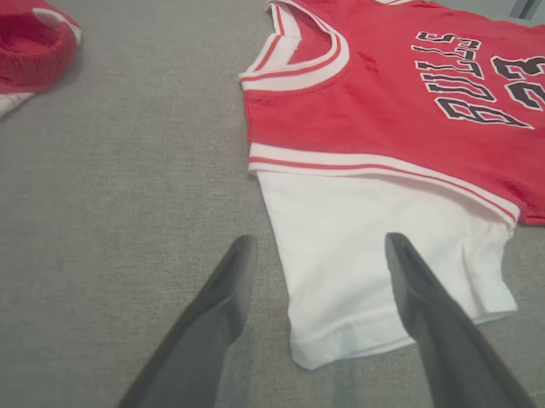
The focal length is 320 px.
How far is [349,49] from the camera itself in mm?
271

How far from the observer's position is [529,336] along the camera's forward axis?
15.0 cm

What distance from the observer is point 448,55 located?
282mm

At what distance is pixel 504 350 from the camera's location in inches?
5.80

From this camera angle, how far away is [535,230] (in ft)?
0.58

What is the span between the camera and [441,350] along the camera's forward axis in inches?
2.46

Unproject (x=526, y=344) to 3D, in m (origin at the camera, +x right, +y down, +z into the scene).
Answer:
(0.136, 0.076, 0.148)

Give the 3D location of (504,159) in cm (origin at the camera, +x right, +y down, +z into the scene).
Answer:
(15.9, -3.2, 20.1)

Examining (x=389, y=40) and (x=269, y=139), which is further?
(x=389, y=40)

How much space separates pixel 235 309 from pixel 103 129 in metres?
0.18

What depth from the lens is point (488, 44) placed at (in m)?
0.30

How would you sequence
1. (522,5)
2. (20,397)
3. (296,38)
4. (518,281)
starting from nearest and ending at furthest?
(20,397) < (518,281) < (296,38) < (522,5)

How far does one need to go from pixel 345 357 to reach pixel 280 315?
3.7cm

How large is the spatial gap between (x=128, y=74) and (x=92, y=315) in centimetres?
17.2

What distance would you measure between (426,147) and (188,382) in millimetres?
197

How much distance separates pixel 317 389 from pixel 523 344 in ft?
0.38

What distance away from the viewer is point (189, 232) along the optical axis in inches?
6.97

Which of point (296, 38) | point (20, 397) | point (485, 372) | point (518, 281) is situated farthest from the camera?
point (296, 38)

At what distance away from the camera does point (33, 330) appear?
154mm

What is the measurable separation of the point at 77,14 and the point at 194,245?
26.5cm

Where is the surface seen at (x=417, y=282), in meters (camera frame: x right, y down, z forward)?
(0.038, 0.021, 0.079)

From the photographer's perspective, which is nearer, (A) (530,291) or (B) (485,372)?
(B) (485,372)
